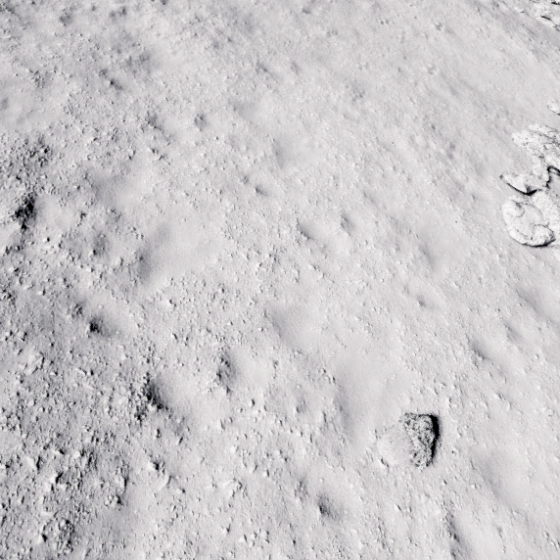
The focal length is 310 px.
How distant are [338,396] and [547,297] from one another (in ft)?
19.6

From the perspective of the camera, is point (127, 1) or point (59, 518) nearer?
point (59, 518)

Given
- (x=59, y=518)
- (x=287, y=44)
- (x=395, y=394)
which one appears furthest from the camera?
(x=287, y=44)

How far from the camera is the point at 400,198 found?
26.0 feet

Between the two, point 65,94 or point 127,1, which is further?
point 127,1

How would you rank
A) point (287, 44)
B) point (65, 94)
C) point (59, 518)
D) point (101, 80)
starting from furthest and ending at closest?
point (287, 44) → point (101, 80) → point (65, 94) → point (59, 518)

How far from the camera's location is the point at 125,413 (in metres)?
4.26

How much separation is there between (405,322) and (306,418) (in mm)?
2770

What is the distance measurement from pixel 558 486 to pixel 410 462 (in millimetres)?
2811

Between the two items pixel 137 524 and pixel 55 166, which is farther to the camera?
pixel 55 166

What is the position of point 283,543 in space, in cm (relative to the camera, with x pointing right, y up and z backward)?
(5, -338, -402)

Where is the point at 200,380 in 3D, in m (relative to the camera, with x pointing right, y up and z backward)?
(-1.21, -1.52, -4.75)

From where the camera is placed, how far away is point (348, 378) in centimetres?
535

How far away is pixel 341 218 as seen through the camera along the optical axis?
23.3ft

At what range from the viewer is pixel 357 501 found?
14.8ft

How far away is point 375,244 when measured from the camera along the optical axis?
6982 millimetres

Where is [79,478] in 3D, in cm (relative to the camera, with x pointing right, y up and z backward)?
(-239, -237, -374)

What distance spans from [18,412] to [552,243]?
11.4 metres

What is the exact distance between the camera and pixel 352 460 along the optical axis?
4745 millimetres

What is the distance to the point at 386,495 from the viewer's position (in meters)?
4.63

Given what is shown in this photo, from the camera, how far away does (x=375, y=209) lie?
7529mm

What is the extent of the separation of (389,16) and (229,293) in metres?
14.8

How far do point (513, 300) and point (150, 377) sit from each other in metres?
7.71
